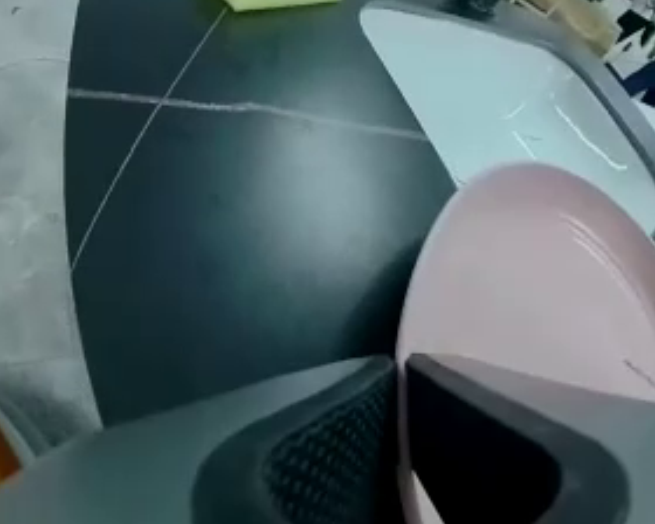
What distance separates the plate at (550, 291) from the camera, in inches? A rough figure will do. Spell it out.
Seven inches
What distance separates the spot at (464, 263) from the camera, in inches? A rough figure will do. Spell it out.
Six inches
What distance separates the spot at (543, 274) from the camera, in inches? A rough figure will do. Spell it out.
Seven inches
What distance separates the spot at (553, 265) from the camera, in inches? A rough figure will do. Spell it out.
Seven inches
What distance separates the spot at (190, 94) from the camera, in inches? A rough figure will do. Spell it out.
Six inches
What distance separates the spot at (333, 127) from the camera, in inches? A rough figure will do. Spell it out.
Seven inches
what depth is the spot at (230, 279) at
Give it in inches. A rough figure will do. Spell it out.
Five inches
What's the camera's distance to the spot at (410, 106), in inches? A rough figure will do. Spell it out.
Eight inches
